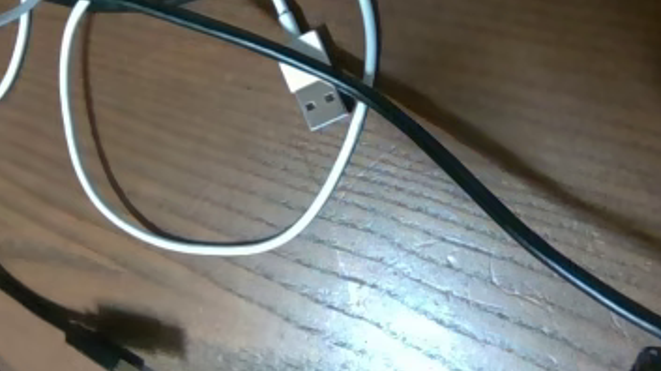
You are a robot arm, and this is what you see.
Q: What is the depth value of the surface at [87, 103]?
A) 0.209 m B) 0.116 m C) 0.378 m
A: A
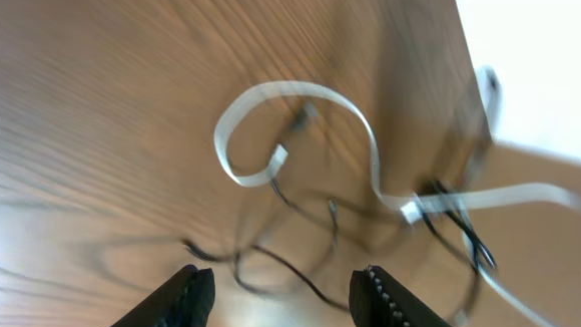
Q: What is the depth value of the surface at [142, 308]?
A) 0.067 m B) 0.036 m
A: A
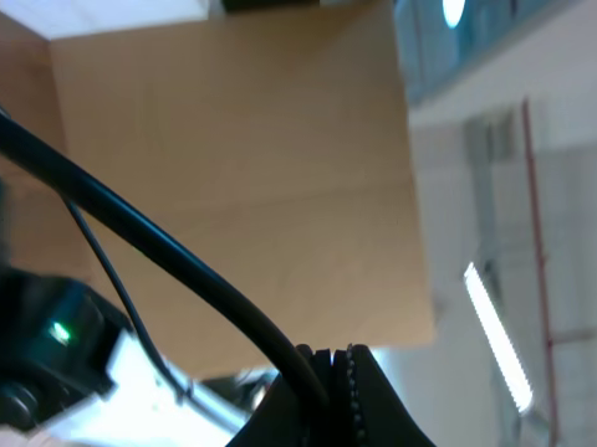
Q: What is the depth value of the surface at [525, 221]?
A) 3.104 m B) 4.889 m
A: A
